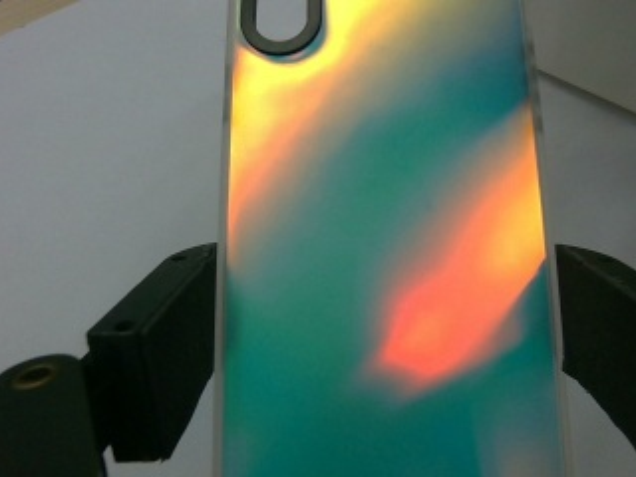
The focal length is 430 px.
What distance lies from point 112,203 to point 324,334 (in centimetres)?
18.6

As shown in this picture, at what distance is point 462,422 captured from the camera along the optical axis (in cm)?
7.7

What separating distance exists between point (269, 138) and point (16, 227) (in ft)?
0.642

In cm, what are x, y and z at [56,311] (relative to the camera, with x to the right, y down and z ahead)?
(-11.4, 3.2, 19.6)

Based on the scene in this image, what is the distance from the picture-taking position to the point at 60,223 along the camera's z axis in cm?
22.3

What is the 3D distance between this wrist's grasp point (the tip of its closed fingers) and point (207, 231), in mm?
125

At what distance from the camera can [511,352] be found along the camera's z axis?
79 mm

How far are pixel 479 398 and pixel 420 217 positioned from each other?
3.5 centimetres

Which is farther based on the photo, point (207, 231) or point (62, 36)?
point (62, 36)

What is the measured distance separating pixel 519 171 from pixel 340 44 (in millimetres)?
44

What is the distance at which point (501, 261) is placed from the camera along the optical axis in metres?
0.081

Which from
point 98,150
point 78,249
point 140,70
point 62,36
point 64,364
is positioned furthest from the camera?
point 62,36

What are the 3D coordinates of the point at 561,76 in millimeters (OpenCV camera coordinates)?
(144, -96, 243)

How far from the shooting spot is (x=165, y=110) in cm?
26.6

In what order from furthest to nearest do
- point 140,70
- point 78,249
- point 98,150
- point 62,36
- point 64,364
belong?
point 62,36 → point 140,70 → point 98,150 → point 78,249 → point 64,364

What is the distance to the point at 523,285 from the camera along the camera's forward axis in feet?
0.263

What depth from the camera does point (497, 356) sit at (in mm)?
78

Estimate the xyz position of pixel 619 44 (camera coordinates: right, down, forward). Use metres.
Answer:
(0.156, -0.100, 0.210)

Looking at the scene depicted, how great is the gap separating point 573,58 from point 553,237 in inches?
4.39

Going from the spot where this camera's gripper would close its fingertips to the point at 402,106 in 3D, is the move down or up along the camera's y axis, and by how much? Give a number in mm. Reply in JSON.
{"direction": "up", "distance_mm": 34}

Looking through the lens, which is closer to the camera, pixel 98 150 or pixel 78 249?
pixel 78 249

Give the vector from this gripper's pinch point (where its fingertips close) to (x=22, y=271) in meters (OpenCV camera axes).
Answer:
(-0.154, 0.008, 0.097)

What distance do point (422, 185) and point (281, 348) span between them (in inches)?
1.60

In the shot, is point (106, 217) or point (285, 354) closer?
point (285, 354)

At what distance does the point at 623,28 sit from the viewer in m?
0.204

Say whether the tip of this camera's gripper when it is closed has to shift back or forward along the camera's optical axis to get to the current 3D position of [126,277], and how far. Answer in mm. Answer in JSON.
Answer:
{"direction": "forward", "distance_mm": 92}

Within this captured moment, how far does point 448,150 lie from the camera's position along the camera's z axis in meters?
0.083
